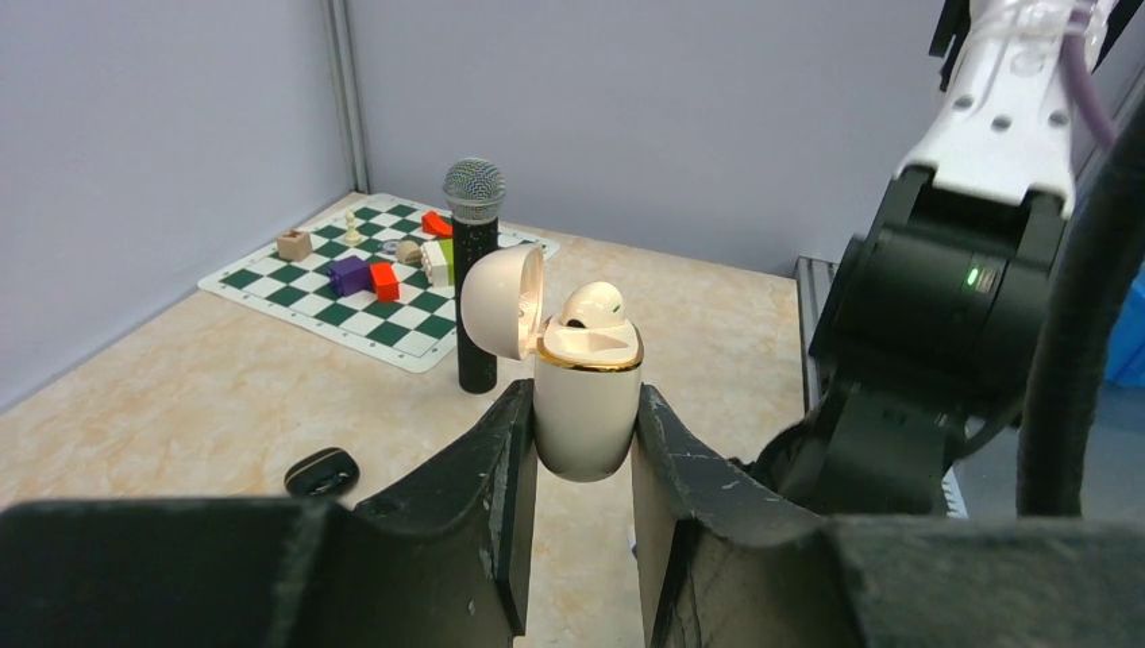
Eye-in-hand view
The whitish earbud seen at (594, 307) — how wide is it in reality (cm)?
1.2 cm
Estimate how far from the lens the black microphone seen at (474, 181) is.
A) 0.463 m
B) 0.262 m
A)
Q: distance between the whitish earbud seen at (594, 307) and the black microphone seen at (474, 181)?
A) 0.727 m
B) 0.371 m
B)
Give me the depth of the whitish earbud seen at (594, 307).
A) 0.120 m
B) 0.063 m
A)
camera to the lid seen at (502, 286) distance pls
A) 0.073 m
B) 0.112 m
B)
